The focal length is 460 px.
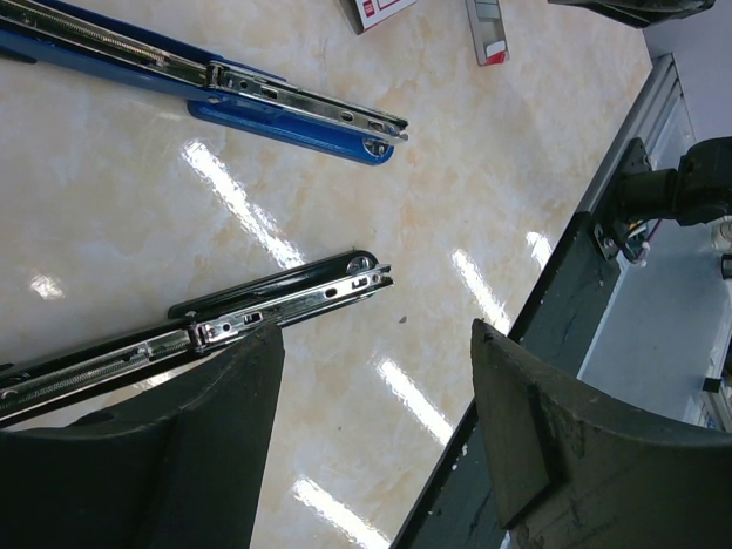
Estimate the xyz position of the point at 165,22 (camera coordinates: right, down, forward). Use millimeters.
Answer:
(-112, -141, 256)

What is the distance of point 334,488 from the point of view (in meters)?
0.331

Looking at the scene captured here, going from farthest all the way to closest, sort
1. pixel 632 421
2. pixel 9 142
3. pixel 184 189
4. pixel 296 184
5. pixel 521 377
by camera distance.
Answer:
pixel 296 184
pixel 184 189
pixel 9 142
pixel 521 377
pixel 632 421

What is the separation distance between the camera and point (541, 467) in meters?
0.082

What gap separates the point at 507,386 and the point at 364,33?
0.319 meters

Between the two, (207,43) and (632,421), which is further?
(207,43)

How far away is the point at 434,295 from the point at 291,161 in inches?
6.61

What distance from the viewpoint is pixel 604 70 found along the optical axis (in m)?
0.589

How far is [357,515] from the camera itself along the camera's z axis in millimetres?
345

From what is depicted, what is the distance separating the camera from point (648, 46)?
2.416 ft

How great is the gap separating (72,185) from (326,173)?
0.509 feet

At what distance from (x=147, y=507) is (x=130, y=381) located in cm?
18.2

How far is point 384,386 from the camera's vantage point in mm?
360

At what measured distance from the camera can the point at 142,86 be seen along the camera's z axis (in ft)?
0.786

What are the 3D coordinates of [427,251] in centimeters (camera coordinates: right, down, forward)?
(5.2, -1.9, 38.9)

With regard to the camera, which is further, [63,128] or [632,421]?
[63,128]

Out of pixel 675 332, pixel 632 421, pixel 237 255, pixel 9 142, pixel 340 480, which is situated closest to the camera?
pixel 632 421

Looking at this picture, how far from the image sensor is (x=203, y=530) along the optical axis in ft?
0.281

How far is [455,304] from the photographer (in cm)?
41.1

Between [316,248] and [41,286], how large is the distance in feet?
0.520

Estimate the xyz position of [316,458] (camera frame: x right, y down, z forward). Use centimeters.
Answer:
(-3.5, 12.9, 32.2)

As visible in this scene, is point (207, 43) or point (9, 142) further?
point (207, 43)

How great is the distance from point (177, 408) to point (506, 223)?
422mm
